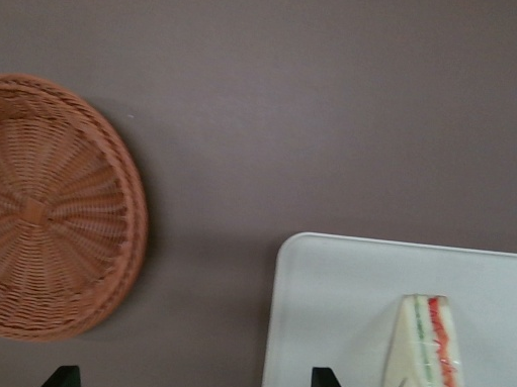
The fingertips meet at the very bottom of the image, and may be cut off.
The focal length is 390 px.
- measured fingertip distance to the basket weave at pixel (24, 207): 394 millimetres
